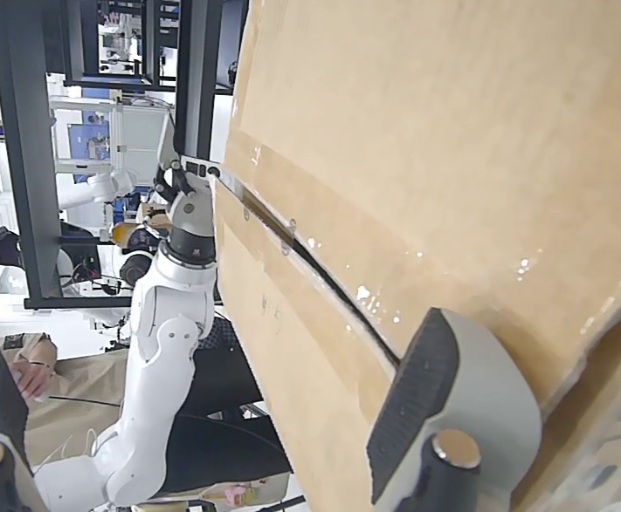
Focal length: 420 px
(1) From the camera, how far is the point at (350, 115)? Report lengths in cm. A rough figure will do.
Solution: Approximately 16 centimetres.
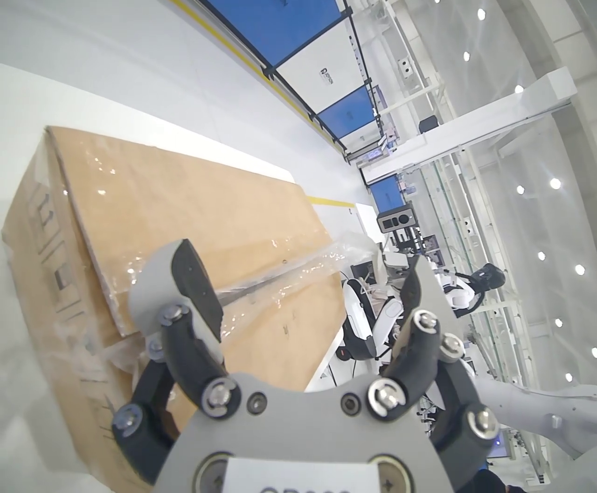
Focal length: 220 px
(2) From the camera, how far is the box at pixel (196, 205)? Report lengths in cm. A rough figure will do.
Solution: Approximately 16 centimetres.
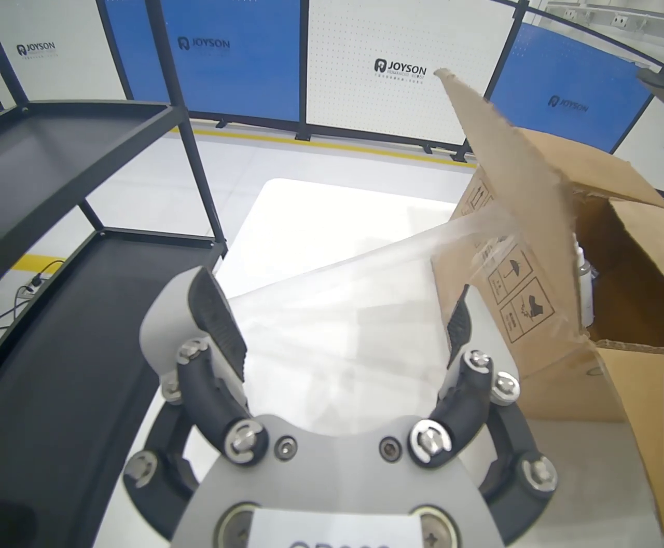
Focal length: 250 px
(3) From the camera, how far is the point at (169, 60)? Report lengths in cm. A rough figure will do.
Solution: Approximately 40 centimetres.
